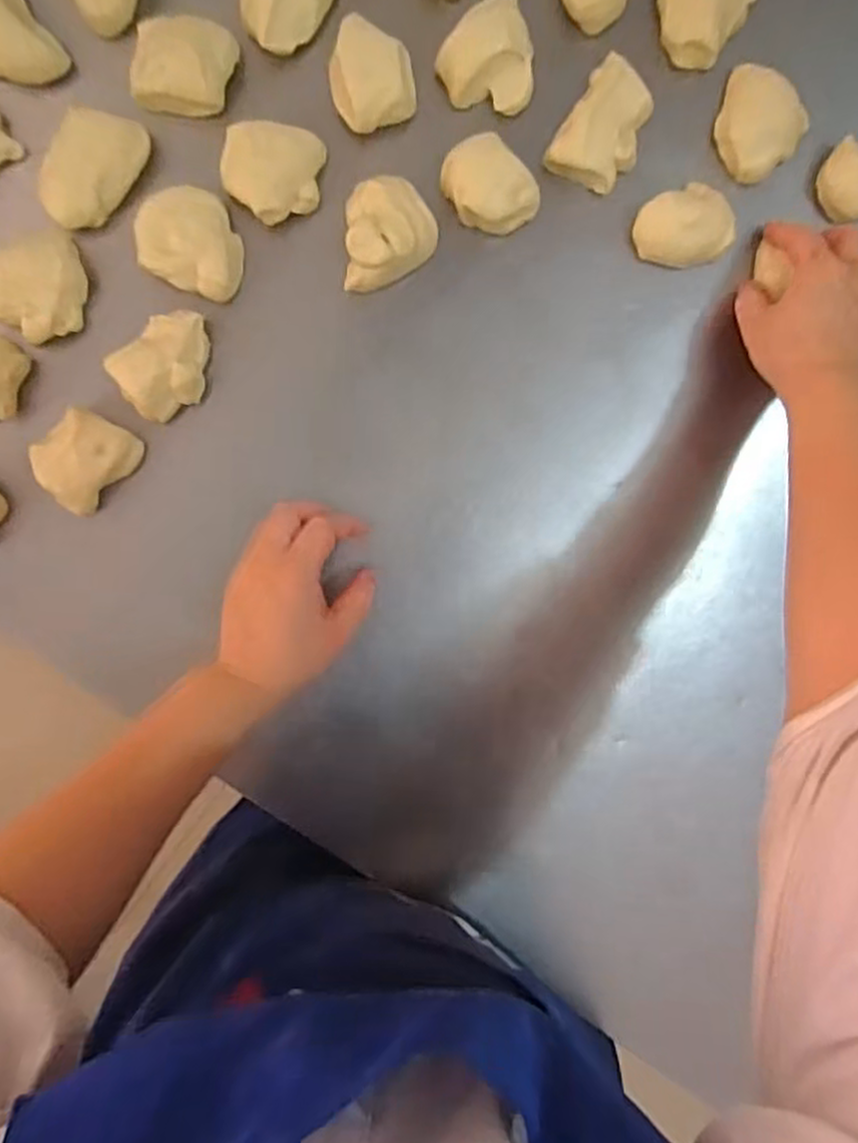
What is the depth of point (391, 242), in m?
0.48
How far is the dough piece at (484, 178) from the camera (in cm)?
50.0
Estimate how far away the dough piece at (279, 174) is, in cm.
49.4
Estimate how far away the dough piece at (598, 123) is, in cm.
51.0
